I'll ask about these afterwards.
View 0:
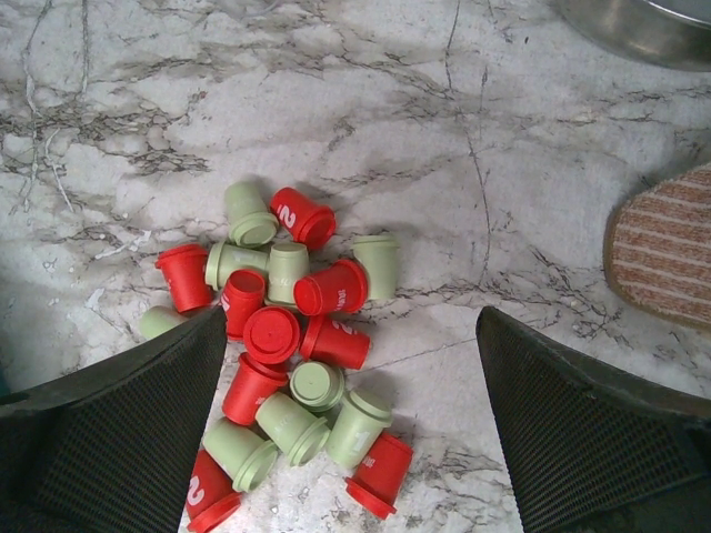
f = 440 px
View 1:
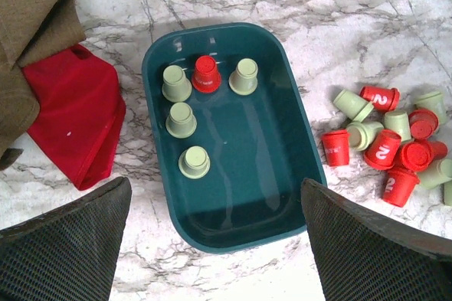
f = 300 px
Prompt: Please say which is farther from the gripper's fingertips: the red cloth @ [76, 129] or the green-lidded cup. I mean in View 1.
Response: the green-lidded cup

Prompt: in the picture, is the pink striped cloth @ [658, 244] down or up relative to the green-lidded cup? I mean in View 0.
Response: up

